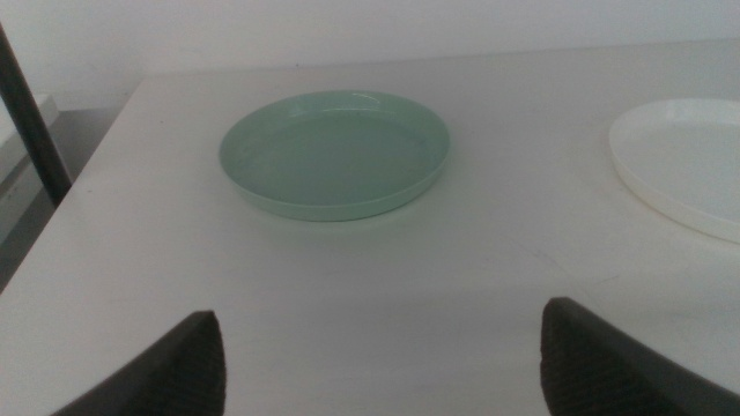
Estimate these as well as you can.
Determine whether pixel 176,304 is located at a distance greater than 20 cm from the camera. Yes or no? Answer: yes
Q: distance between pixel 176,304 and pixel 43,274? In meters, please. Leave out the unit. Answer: 0.097
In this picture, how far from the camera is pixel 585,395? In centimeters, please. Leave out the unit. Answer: 9.8
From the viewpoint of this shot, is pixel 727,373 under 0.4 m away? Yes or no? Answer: yes
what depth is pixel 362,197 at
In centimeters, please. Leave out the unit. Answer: 38.9
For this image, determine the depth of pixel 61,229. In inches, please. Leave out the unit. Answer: 14.7
